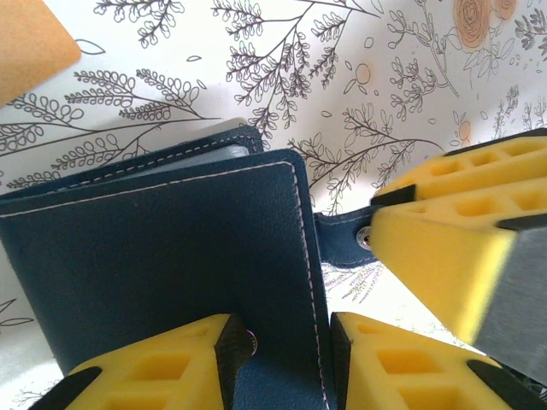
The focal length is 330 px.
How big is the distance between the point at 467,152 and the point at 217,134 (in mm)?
90

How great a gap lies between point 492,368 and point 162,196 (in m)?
0.079

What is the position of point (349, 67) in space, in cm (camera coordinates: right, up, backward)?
(3.1, 5.9, -14.2)

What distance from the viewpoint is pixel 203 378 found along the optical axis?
6.0 centimetres

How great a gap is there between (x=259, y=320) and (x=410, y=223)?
0.051 metres

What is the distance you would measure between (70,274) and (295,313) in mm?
60

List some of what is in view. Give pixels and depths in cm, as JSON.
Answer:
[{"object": "card holder", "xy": [171, 265], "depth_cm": 8.8}]

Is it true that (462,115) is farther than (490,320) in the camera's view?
Yes

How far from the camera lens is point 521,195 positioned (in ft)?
0.283

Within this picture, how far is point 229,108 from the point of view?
11.4 cm

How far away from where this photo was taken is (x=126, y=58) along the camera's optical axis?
0.095 metres

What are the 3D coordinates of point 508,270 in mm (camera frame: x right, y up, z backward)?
(54, -15, -77)

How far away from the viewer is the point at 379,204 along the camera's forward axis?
0.372 ft

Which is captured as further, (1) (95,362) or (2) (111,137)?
(2) (111,137)

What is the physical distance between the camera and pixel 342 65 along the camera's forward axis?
139 millimetres

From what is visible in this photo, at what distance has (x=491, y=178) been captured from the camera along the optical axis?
10.2 cm

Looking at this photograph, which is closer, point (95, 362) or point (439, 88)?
point (95, 362)

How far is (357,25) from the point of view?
14.1 cm
